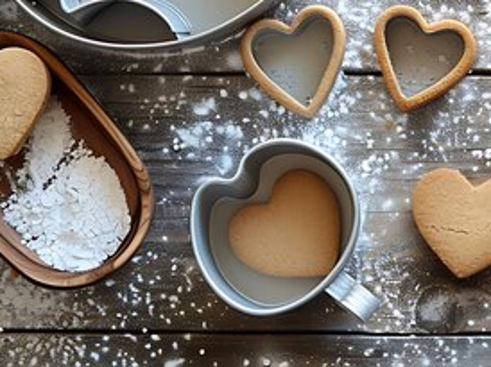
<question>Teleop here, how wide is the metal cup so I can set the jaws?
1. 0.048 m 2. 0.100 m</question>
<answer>2</answer>
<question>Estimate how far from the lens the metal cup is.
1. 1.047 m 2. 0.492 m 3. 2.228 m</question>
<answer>1</answer>
